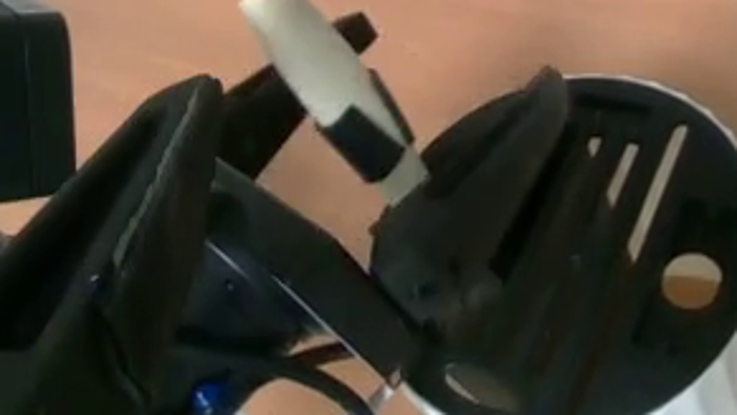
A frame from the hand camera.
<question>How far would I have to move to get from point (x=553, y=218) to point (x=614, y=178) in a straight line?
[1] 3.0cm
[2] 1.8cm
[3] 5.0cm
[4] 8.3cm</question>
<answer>[1]</answer>
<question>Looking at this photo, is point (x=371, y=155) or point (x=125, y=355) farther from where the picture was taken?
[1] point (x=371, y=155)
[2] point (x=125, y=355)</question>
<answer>[1]</answer>
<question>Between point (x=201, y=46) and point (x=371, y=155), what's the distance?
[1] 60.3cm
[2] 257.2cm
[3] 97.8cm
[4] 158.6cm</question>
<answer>[1]</answer>
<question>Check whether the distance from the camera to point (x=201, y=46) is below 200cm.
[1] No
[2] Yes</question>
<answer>[2]</answer>
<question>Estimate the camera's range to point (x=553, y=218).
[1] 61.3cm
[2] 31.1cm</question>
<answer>[2]</answer>
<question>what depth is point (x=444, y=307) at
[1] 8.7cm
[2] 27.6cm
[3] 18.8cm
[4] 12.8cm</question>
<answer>[2]</answer>
